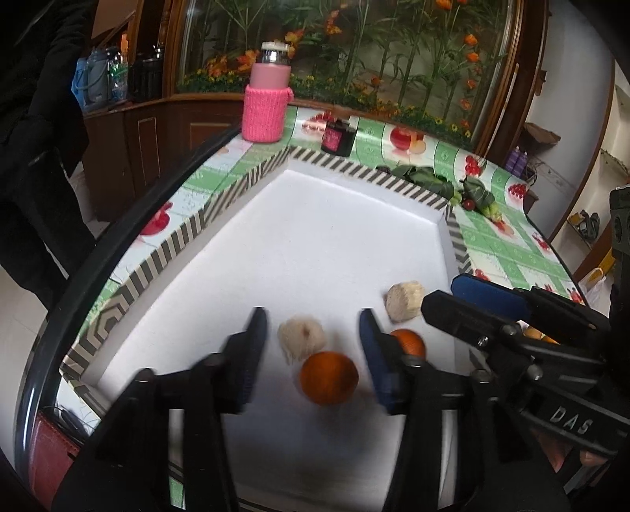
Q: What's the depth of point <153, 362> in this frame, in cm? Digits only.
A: 11.1
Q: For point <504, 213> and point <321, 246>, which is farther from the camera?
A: point <504, 213>
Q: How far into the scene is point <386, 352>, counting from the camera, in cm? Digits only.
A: 8.5
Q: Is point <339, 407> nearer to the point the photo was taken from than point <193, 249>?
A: Yes.
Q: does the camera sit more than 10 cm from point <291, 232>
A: Yes.
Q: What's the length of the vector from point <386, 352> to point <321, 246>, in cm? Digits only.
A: 13.9
